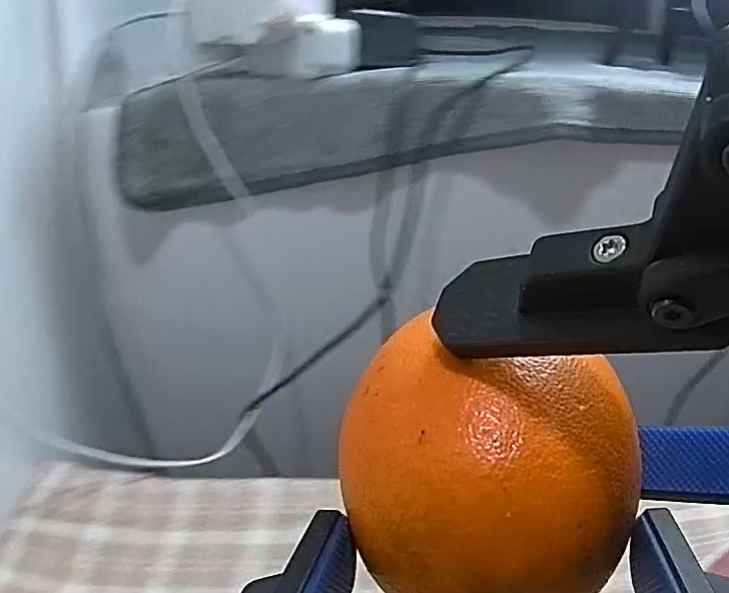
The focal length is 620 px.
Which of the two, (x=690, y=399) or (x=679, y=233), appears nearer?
(x=679, y=233)

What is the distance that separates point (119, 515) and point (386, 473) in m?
0.281

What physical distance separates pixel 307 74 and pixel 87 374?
0.932 feet

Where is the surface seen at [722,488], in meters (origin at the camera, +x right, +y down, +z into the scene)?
(0.081, 0.043, 0.119)

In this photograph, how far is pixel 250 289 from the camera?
471 mm

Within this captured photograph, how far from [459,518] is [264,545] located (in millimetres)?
231

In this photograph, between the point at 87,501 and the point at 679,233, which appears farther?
the point at 87,501

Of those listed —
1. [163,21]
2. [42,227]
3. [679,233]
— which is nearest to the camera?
[679,233]

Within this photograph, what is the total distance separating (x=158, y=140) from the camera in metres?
0.412

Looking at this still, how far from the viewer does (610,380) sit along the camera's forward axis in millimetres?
112

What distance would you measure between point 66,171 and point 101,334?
0.139 m

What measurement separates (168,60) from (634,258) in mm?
488

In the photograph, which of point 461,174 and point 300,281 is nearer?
point 461,174

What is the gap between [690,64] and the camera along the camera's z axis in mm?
398

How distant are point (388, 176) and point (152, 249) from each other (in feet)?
0.625

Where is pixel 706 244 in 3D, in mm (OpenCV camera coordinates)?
(42, -7, 69)

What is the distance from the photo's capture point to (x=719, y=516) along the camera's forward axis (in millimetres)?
274

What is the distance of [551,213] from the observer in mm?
424

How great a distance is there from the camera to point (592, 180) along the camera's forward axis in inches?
16.09

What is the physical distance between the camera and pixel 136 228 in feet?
1.494

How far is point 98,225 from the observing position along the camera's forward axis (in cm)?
45.5

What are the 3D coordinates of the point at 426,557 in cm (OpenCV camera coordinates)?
(1.0, 4.5, 10.0)

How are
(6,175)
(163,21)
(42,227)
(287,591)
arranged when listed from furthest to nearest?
1. (163,21)
2. (42,227)
3. (6,175)
4. (287,591)
